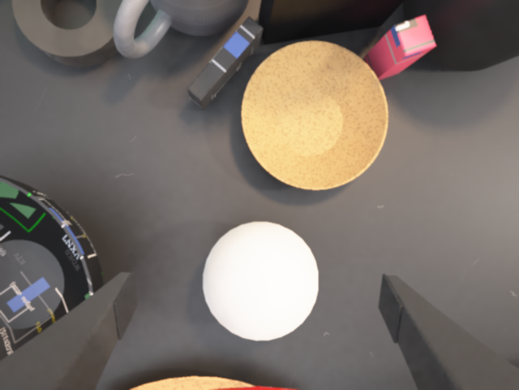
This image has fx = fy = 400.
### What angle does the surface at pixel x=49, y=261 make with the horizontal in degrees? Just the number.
0

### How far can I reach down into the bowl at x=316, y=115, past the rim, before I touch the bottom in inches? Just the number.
0.8

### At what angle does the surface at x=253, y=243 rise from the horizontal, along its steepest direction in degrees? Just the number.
48

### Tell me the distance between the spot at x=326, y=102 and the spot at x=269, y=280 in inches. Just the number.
5.1

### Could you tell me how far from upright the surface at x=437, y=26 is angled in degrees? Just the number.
3

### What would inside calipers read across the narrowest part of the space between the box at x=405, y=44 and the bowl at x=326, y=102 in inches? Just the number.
0.3

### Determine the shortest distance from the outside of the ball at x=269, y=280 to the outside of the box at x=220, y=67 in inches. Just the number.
3.0

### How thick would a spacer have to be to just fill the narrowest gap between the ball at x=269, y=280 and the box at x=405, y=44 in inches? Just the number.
4.5

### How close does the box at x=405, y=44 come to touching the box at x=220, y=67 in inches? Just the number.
2.8

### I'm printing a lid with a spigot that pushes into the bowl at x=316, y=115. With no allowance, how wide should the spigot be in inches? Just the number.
3.5

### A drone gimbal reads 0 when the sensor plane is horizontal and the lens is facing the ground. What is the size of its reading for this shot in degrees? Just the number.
5

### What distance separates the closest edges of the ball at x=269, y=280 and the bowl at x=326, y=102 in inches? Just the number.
1.0

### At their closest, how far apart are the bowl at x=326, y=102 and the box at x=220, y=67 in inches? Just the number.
0.5

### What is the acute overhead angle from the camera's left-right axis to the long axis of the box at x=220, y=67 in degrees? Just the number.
50

